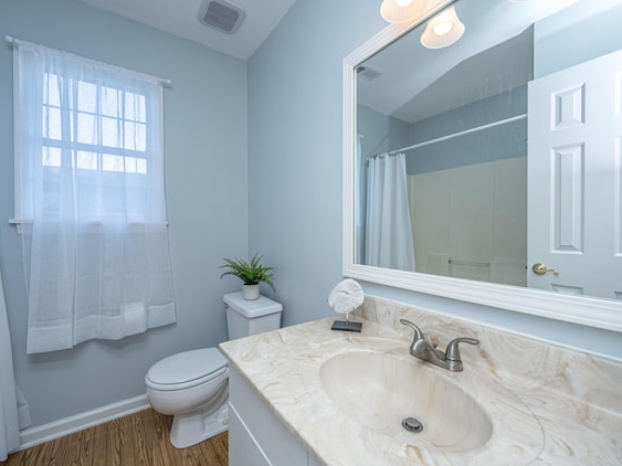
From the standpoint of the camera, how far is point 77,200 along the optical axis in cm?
149

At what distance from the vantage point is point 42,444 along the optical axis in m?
1.43

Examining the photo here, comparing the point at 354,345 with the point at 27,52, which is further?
the point at 27,52

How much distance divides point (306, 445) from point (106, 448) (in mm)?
1612

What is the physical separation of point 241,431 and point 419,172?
3.39ft

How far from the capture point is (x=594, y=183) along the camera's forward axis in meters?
0.58

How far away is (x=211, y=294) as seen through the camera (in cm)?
195

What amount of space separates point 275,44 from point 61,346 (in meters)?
2.18

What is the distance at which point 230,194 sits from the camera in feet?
6.71

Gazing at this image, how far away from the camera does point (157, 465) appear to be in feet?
4.28

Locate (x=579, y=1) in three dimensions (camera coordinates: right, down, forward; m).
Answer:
(0.62, -0.54, 0.61)

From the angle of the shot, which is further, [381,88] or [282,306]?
[282,306]

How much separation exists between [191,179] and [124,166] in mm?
396

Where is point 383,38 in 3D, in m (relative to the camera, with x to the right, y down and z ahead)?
(0.28, -0.75, 1.01)

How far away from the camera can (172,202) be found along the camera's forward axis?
5.93 feet

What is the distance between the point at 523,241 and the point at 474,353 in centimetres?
34

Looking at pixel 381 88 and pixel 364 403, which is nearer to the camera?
pixel 364 403

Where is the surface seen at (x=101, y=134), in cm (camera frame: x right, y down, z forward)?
(-122, -57, 154)

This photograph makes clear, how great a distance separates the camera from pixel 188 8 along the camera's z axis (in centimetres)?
157

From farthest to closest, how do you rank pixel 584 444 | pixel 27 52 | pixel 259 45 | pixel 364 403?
pixel 259 45 → pixel 27 52 → pixel 364 403 → pixel 584 444

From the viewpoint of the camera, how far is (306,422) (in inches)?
20.7

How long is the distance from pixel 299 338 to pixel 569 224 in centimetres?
82

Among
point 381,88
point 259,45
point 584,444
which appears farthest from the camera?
point 259,45
